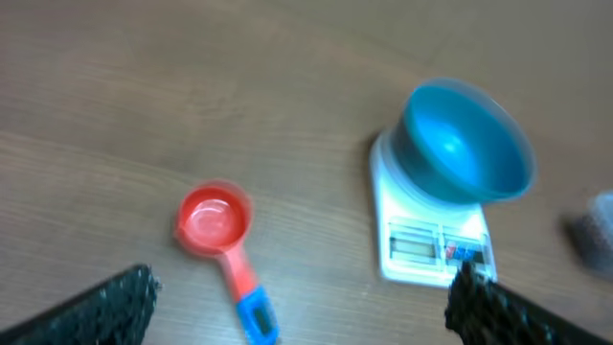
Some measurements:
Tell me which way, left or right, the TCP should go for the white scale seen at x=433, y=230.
right
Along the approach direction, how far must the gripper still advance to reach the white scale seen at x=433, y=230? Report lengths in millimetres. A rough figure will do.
233
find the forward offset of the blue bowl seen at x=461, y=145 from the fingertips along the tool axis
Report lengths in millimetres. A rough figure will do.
341
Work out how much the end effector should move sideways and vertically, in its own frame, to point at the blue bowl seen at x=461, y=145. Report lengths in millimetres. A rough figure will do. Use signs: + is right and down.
[217, 85]
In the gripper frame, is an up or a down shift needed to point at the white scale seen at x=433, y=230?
down
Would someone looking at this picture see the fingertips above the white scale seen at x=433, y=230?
no
